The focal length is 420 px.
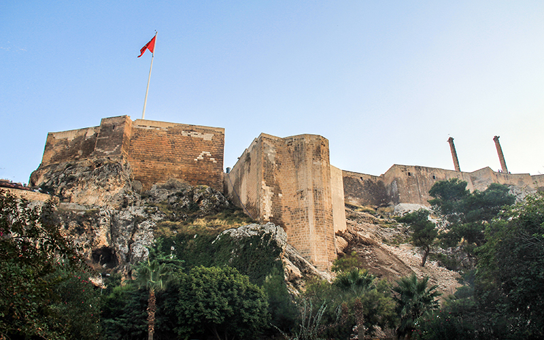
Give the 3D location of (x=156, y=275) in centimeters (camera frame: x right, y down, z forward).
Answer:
(-455, 418, 1642)

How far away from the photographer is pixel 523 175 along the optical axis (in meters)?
47.6

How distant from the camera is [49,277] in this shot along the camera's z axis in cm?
1416

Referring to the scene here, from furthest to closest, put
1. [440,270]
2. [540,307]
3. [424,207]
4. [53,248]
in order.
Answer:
[424,207] > [440,270] > [540,307] > [53,248]

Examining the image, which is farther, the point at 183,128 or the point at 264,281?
the point at 183,128

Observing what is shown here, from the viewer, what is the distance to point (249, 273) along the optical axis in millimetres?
21750

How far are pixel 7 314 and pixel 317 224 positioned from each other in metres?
19.3

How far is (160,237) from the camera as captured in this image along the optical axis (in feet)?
80.7

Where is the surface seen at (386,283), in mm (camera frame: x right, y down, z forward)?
(5367, 5336, 19469)

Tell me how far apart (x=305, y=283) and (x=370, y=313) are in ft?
15.5

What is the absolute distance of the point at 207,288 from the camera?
1809 cm

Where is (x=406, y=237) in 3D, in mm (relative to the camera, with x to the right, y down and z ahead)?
(10464, 5245, 32219)

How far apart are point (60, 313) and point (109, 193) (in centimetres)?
1458

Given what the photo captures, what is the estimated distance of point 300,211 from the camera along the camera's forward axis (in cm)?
2595

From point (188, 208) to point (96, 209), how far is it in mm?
5879

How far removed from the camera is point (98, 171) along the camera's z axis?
2859 centimetres

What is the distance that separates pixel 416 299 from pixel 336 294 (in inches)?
140

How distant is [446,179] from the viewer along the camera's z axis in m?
43.7

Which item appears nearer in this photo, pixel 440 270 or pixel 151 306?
pixel 151 306

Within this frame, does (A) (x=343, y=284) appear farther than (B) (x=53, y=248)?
Yes

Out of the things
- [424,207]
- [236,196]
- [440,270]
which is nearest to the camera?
[440,270]

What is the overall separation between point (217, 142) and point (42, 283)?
2697 centimetres

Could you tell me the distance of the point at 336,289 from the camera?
19.1 m
